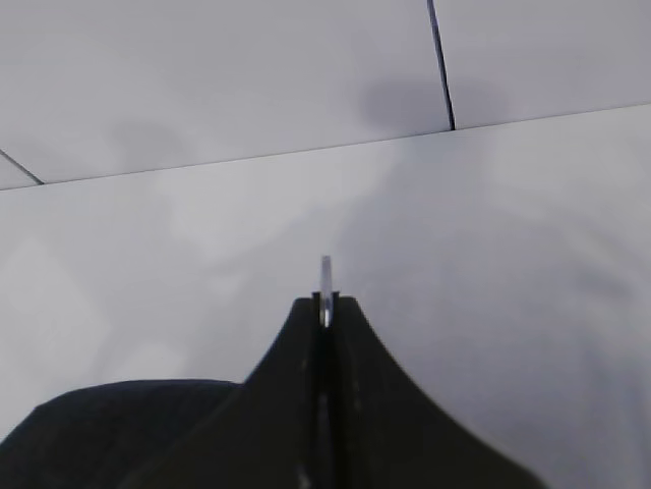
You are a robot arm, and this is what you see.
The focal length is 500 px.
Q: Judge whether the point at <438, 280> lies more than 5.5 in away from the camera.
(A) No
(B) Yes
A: (B) Yes
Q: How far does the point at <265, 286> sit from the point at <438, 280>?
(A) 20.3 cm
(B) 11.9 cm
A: (B) 11.9 cm
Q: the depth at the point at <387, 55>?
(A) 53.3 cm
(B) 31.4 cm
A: (B) 31.4 cm
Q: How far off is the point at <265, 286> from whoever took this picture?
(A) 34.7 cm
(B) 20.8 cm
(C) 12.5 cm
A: (A) 34.7 cm
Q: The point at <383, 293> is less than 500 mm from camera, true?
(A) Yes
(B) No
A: (A) Yes
